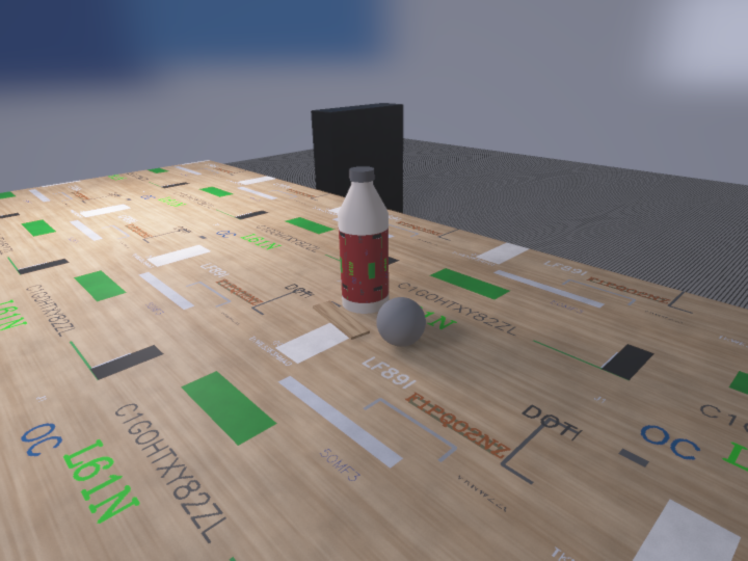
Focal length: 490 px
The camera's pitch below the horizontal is 25 degrees.
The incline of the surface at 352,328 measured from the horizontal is 0 degrees.
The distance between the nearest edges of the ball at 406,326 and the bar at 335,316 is 22 mm.
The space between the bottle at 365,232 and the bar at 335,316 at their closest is 8 mm.
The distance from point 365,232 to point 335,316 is 117 mm.
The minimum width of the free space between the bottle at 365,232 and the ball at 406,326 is 53 mm.
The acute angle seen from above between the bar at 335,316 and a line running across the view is 56 degrees.
